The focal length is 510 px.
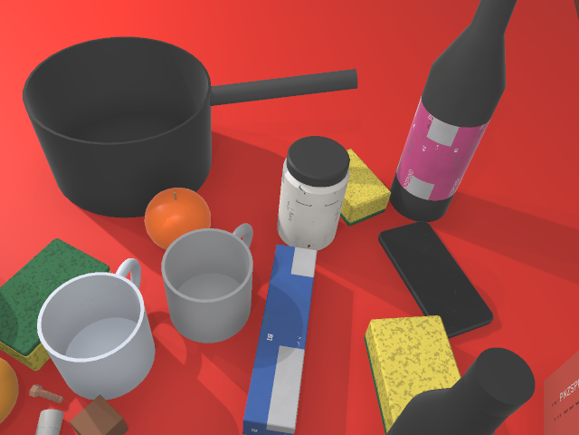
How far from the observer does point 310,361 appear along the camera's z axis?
1.634 ft

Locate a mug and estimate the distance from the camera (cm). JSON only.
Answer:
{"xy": [98, 329], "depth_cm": 49.7}

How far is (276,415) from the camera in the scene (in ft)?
1.398

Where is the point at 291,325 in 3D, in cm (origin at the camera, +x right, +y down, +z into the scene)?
(0.2, 10.2, 48.2)

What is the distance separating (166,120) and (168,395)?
0.388m

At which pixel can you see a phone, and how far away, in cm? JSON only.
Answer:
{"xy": [435, 277], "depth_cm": 56.5}

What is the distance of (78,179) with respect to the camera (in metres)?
0.555

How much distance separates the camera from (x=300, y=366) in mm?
456

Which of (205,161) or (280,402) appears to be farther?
(205,161)

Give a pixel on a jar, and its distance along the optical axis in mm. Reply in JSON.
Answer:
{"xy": [312, 192], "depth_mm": 505}

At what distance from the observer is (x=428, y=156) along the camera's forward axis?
55.5 centimetres

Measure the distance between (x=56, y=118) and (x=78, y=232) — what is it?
0.157m

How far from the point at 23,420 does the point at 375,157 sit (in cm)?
50.4

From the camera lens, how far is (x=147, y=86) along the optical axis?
68.4 cm

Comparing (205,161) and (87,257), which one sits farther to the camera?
(205,161)

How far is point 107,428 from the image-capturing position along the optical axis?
1.359ft

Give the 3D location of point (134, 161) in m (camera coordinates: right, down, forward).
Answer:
(-0.161, -0.058, 0.530)

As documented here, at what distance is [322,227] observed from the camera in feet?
1.796

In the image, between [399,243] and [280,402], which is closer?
[280,402]

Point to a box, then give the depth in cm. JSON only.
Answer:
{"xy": [281, 344], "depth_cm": 46.8}

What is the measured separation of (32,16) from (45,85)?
34.8cm
